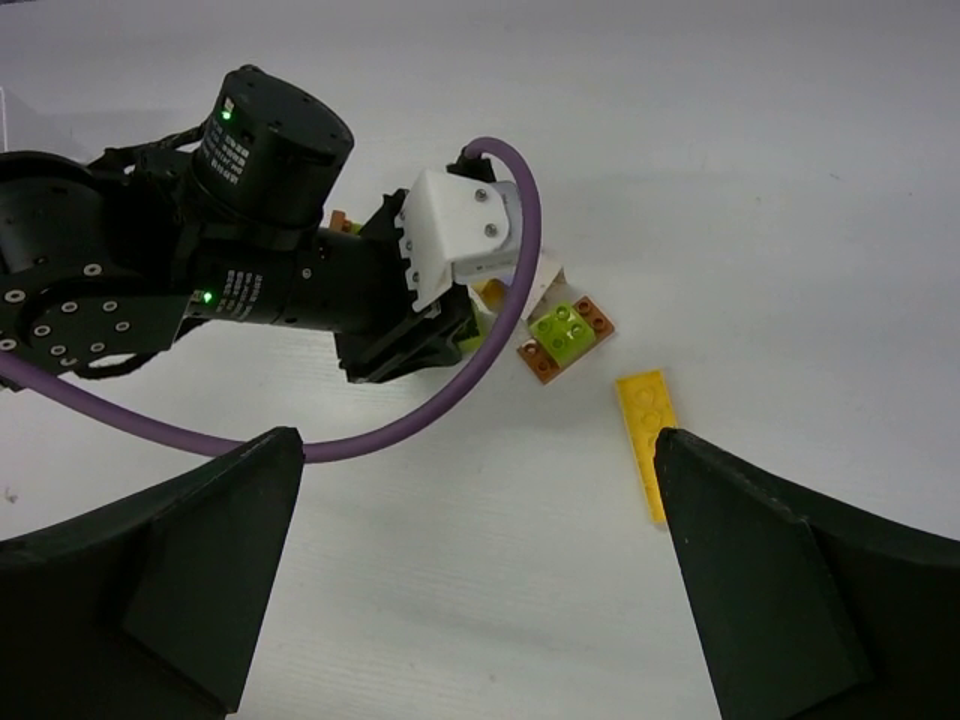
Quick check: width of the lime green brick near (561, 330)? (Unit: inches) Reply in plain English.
About 1.3 inches across.
